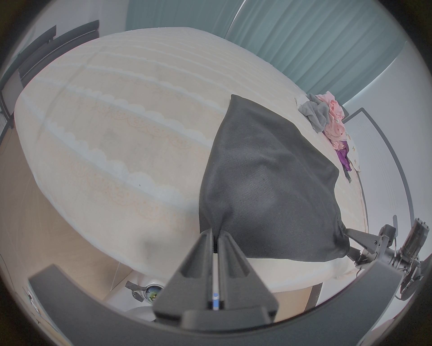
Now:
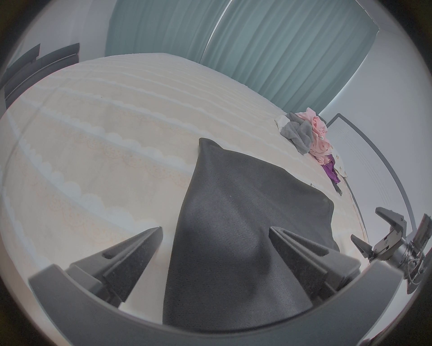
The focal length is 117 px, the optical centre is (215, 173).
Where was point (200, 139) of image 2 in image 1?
[232, 95]
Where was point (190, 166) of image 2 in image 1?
[223, 108]
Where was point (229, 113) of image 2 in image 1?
[252, 83]
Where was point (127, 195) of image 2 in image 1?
[181, 114]
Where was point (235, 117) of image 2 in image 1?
[257, 86]
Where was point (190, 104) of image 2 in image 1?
[221, 71]
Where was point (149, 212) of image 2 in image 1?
[196, 125]
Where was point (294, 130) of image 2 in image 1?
[312, 108]
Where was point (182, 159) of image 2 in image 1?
[217, 103]
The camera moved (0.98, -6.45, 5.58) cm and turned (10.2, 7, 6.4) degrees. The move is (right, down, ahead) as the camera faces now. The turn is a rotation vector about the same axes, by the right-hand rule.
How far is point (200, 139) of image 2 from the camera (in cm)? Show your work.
Match in image 1: (232, 95)
Lens distortion: too large to triangulate
Estimated depth ≈ 16.5 cm
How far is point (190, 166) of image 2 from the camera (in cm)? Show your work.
Match in image 1: (223, 108)
Lens distortion: too large to triangulate
Estimated depth ≈ 13.8 cm
